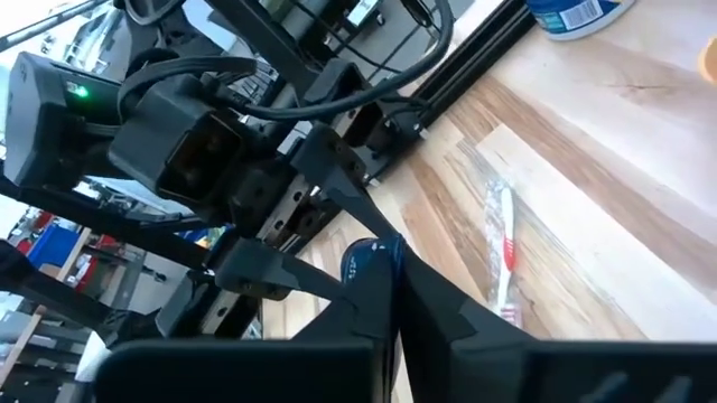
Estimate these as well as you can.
Prompt: How far does the pink toothbrush seen at (508,252) sit from the surface at (483,303)? Use mm.
Response: 56

Prompt: How far does the surface at (571,326) sit from the surface at (411,338)? Use mm.
Response: 268

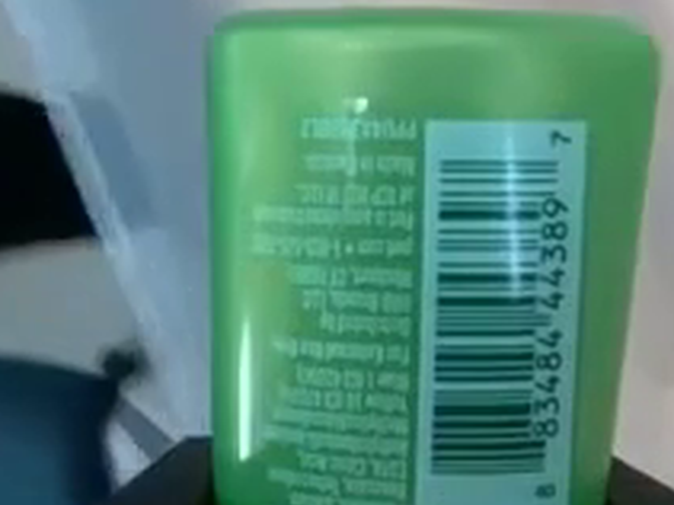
Prompt: How far does the surface at (218,62) sit from the held bottle seen at (426,420)? Use mm.
Response: 33

Prompt: How far does the surface at (36,305) sit from the surface at (621,110)? Use mm.
Response: 1407

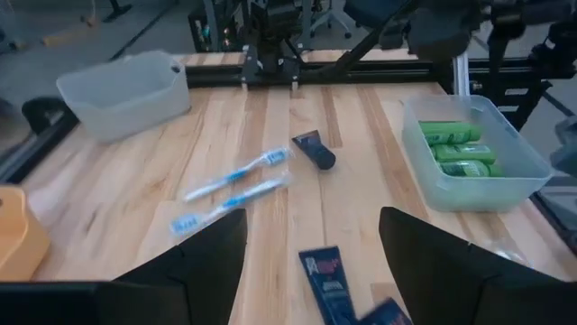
Prompt: How far does the surface at (478,93) sit from the tubes seen at (326,276)? Use mm.
Response: 581

Prompt: How far does the surface at (21,198) sit from the surface at (471,264)? Use mm.
Response: 408

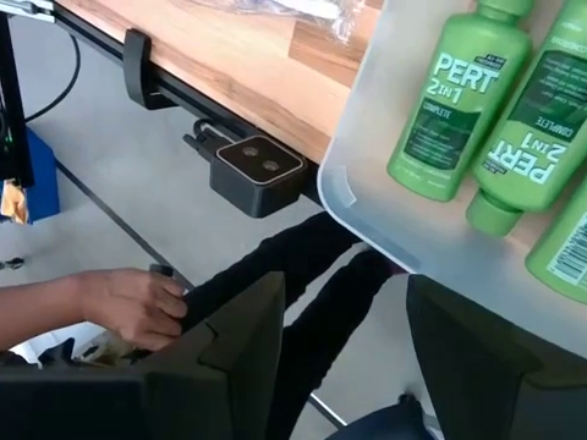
Prompt: How far does the surface at (416,33) sit from the surface at (231,359)? Use mm.
Response: 166

Prompt: How far does the surface at (89,208) sit from the surface at (67,386)? Use mm.
Response: 2624

